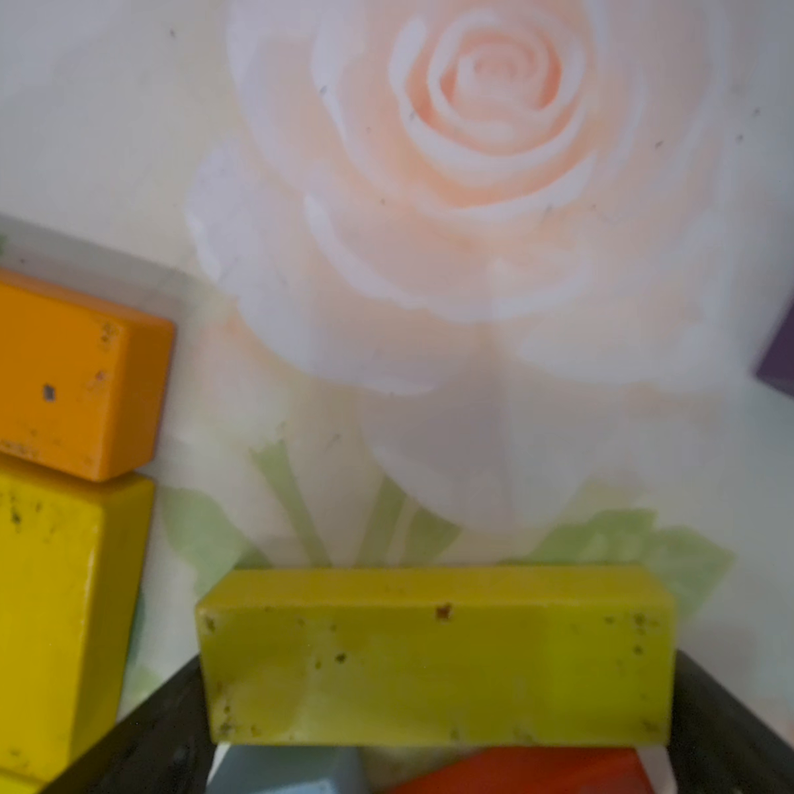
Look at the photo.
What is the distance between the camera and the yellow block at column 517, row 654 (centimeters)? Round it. 8cm or so.
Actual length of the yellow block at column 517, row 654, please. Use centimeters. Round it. Looks like 9cm.
